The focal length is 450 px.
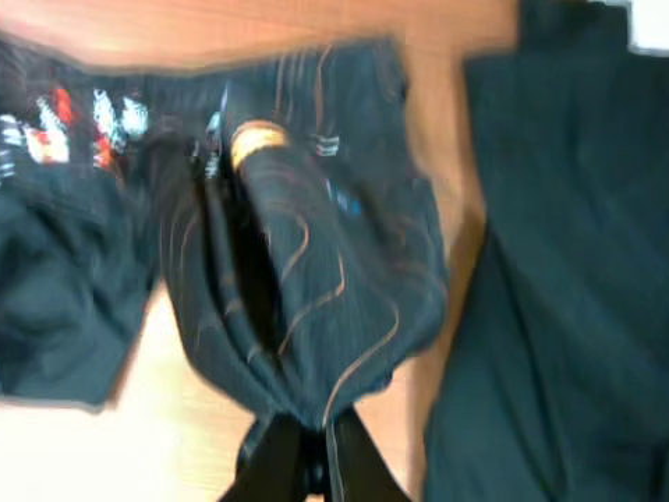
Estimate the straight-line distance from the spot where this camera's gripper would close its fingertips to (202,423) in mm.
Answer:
324

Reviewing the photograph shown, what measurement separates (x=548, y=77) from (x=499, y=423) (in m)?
0.294

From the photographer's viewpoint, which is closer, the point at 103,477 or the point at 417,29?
the point at 103,477

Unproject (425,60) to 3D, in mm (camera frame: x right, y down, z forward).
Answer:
(85, -179, 427)

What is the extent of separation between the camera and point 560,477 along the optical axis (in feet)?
1.195

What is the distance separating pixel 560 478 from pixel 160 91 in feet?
1.519

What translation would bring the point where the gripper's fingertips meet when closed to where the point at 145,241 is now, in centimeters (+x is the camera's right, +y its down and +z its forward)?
(-15.2, -4.2, 27.2)

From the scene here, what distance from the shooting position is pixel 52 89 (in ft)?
1.243

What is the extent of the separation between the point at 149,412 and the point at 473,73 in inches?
16.11

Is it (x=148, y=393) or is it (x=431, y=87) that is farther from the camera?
(x=431, y=87)

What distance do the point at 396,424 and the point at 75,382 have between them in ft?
0.901

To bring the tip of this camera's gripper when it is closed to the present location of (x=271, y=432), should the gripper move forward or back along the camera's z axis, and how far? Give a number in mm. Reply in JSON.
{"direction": "back", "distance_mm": 24}

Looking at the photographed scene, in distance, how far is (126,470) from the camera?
37.0cm

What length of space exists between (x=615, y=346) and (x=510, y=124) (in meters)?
0.201

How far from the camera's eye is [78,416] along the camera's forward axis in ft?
1.216

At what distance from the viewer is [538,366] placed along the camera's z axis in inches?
14.46

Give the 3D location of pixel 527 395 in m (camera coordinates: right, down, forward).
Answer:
(0.153, 0.115, 0.367)

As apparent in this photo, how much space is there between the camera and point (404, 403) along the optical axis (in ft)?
1.293

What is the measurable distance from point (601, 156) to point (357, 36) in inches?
9.47

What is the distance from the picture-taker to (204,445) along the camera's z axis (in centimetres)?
37.7

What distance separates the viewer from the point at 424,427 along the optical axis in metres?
0.392

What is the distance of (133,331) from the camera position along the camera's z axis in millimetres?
379

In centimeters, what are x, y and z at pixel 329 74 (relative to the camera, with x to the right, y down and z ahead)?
(-0.5, -15.7, 40.1)

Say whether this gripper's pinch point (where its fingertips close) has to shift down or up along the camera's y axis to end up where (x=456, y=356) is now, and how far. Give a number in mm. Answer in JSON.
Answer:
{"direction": "down", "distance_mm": 50}

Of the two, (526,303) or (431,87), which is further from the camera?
(431,87)
